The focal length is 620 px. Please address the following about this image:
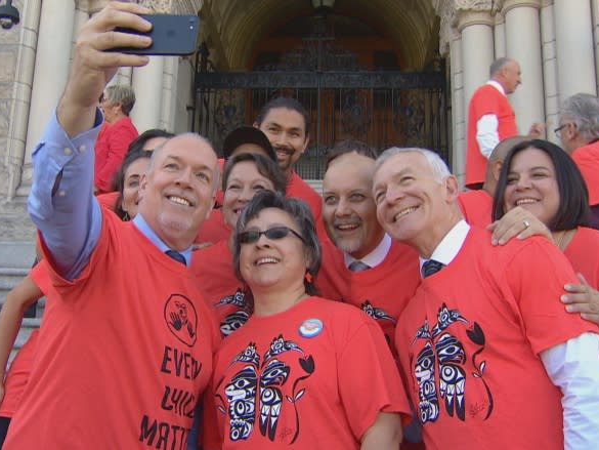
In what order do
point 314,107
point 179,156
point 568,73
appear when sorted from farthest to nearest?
point 314,107, point 568,73, point 179,156

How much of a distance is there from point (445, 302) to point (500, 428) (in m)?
0.44

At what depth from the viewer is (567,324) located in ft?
6.20

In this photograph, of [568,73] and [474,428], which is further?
[568,73]

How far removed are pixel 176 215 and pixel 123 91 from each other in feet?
12.5

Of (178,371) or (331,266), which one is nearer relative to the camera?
(178,371)

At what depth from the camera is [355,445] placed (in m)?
2.13

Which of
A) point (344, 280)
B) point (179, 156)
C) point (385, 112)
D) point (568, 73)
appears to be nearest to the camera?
point (179, 156)

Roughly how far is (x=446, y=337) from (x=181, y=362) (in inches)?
35.2

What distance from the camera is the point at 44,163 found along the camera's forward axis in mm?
1614

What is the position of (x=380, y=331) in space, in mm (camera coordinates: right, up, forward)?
(304, -400, 2334)

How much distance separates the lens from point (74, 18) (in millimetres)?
8773

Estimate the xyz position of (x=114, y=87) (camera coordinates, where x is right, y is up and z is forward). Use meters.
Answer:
(-1.72, 1.27, 5.74)

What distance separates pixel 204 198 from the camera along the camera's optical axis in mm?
2277

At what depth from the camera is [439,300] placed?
2182mm

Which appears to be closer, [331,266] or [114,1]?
[114,1]

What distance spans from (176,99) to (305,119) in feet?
18.5

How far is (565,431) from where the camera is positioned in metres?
1.86

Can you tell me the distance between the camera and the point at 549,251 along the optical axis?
2024 mm

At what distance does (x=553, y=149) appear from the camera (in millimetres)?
2525

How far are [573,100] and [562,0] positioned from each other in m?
4.43

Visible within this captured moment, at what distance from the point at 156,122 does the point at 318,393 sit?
711 cm

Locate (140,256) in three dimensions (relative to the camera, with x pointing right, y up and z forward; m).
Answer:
(-0.53, -0.11, 2.08)
